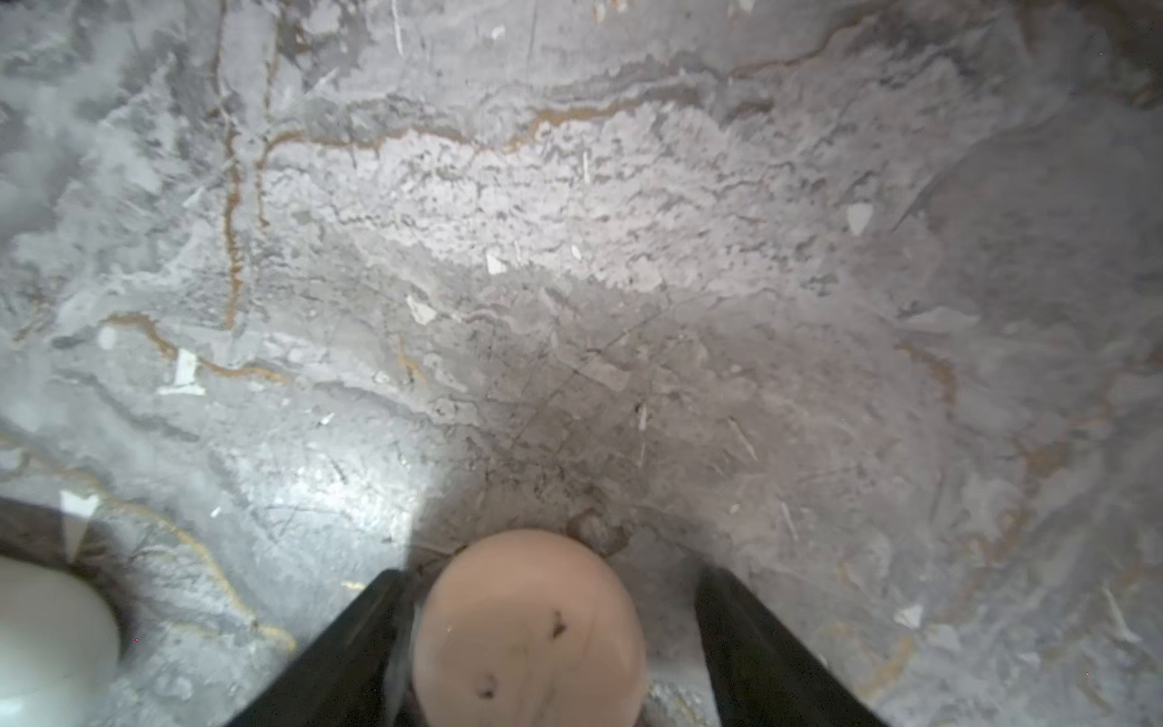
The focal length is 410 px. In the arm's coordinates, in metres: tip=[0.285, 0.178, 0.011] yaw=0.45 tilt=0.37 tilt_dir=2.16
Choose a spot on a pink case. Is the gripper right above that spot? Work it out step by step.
Pink case: pixel (528, 623)
Where the gripper would land: (560, 590)
Error right in the image ≈ -0.005 m
Error up in the image ≈ 0.007 m (measured in the arm's xy plane; from this camera angle, the point appears below the landing spot)
Image right, in the arm's axes = (cos(yaw), sin(yaw)) = (cos(0.45), sin(0.45)) = (0.900, 0.435)
Image up, in the arm's axes = (-sin(yaw), cos(yaw)) = (-0.435, 0.900)
Move = error right × image right + error up × image up = -0.005 × (0.900, 0.435) + 0.007 × (-0.435, 0.900) = (-0.008, 0.004) m
Goal = tip + move = (0.285, 0.178) + (-0.008, 0.004) = (0.277, 0.182) m
Distance to move = √((-0.008)² + 0.004²) = 0.009 m
Lined up (within 0.02 m)? 0.009 < 0.02, so yes
